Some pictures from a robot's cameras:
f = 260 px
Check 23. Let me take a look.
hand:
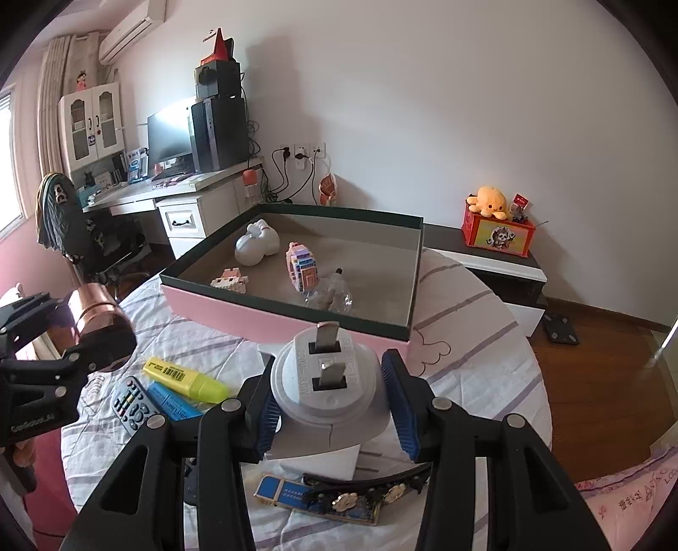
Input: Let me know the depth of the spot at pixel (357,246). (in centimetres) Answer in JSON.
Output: {"estimate_cm": 39.8}
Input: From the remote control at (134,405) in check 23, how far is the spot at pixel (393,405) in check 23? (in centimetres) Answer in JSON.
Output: {"estimate_cm": 22.5}
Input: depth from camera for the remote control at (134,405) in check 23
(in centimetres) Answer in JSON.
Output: {"estimate_cm": 16.6}
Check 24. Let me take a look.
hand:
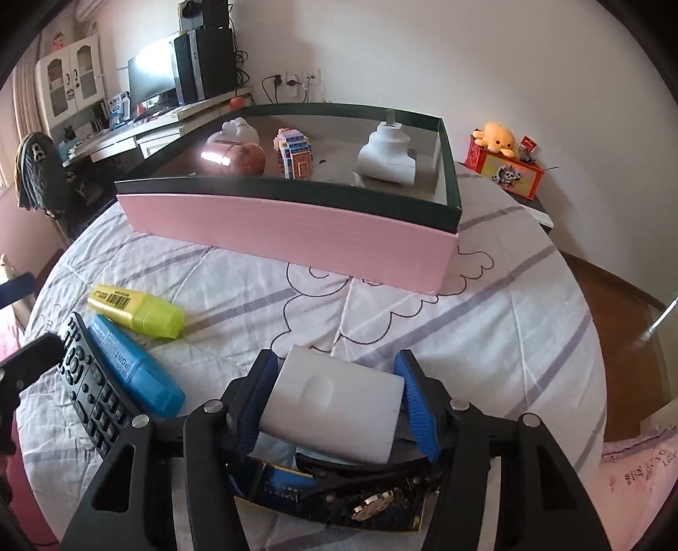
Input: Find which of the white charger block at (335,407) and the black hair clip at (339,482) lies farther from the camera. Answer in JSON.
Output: {"estimate": "white charger block"}
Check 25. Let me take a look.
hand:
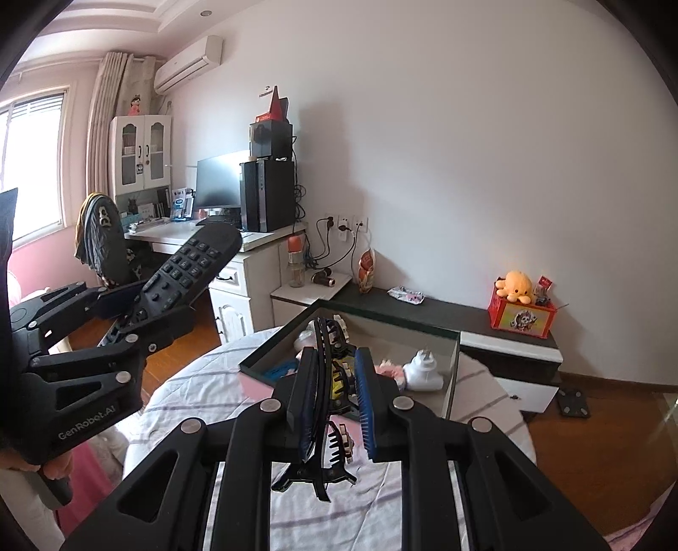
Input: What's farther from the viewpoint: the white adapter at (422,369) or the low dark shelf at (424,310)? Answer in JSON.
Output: {"estimate": "low dark shelf"}
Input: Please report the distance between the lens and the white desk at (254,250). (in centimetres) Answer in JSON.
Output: {"estimate_cm": 117.0}
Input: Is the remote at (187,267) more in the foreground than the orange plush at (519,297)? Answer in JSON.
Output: {"estimate": true}
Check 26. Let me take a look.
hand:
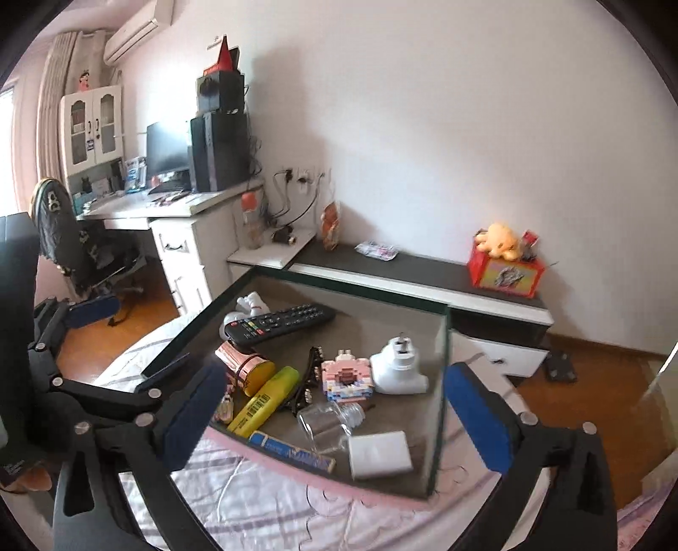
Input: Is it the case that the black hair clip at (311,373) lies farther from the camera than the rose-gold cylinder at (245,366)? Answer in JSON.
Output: {"estimate": true}
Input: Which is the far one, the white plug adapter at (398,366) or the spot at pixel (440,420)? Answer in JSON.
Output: {"estimate": "white plug adapter at (398,366)"}
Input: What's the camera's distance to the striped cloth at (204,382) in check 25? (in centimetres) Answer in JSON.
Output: {"estimate_cm": 36.0}
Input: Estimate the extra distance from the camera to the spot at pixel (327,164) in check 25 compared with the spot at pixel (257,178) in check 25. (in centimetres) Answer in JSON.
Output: {"estimate_cm": 18.8}
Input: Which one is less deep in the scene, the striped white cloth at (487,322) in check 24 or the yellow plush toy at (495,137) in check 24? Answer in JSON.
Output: {"estimate": "striped white cloth"}
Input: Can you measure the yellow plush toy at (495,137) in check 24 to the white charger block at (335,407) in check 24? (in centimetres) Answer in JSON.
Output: {"estimate_cm": 113.2}
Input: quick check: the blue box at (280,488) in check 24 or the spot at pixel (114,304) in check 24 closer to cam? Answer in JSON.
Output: {"estimate": "blue box at (280,488) in check 24"}
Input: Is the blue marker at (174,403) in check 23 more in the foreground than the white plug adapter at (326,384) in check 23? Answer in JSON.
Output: {"estimate": false}
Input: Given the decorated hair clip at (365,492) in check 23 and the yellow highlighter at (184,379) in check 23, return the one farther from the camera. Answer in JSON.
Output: {"estimate": "yellow highlighter"}
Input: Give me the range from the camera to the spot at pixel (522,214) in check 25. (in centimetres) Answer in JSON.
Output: {"estimate_cm": 101.0}
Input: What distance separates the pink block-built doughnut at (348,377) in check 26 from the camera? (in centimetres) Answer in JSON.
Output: {"estimate_cm": 25.4}
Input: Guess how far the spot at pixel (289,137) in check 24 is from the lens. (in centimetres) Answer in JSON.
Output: {"estimate_cm": 18.4}
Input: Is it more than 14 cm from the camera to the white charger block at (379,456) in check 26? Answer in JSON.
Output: {"estimate": true}
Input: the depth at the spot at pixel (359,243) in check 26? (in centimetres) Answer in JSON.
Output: {"estimate_cm": 131.5}
